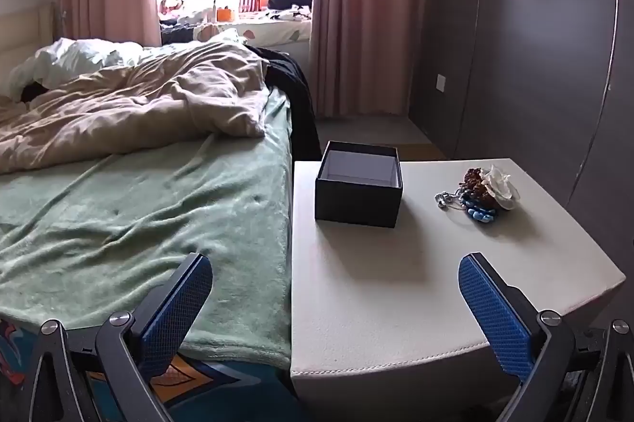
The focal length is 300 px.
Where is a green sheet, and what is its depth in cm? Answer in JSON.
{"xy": [85, 215], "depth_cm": 32.0}
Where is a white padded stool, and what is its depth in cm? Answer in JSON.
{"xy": [388, 345], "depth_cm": 22.0}
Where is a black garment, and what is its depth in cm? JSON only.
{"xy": [284, 75], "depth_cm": 95.6}
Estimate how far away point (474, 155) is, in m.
1.236
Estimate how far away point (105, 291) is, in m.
0.234
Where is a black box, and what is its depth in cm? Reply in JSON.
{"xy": [359, 185], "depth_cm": 33.9}
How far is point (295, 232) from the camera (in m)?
0.345
